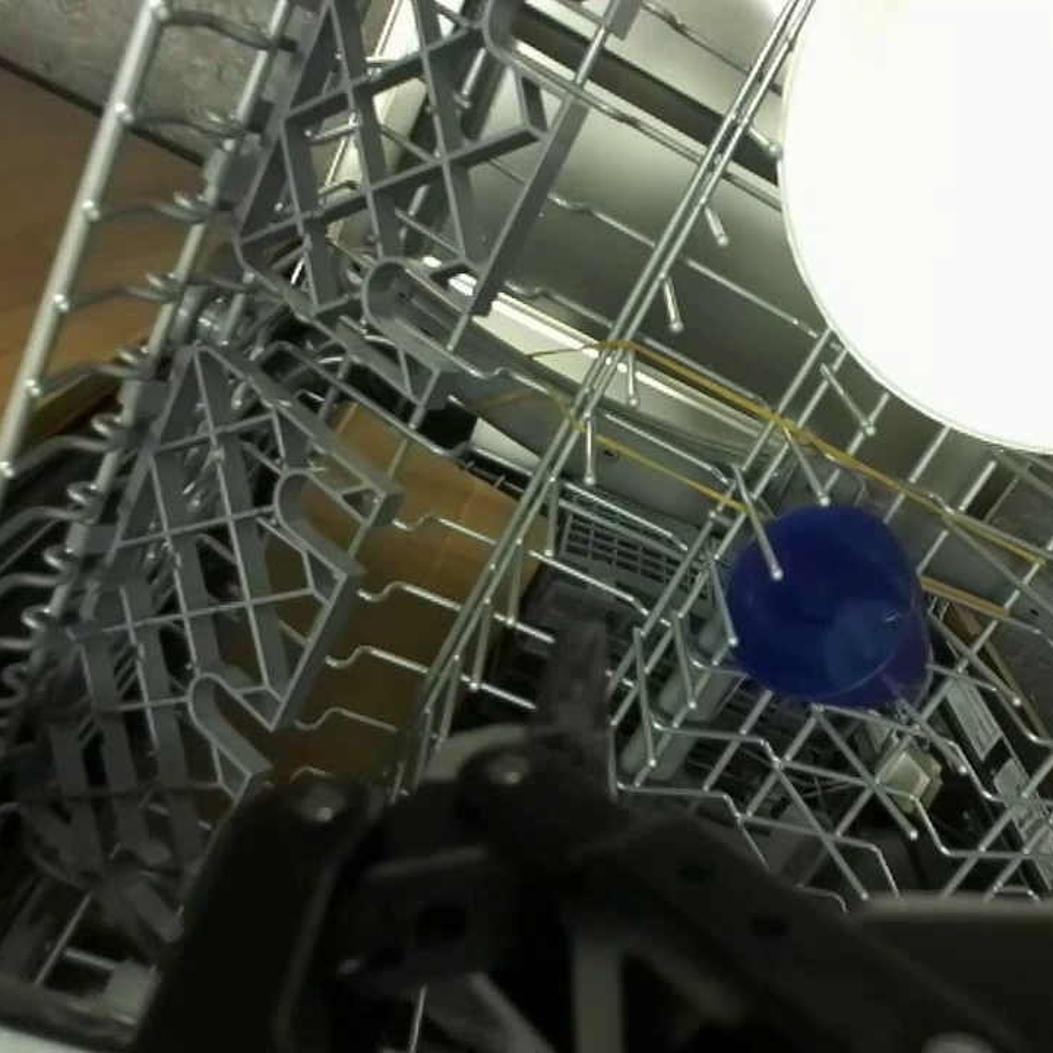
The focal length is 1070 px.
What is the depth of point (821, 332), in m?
0.439
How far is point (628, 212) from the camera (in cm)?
41.5
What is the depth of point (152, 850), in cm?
35.2
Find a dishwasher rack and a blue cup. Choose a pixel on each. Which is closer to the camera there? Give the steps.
Dishwasher rack: pixel (126, 660), depth ≈ 35.1 cm
Blue cup: pixel (828, 619), depth ≈ 41.3 cm
Depths: 35.1 < 41.3
Closer: dishwasher rack
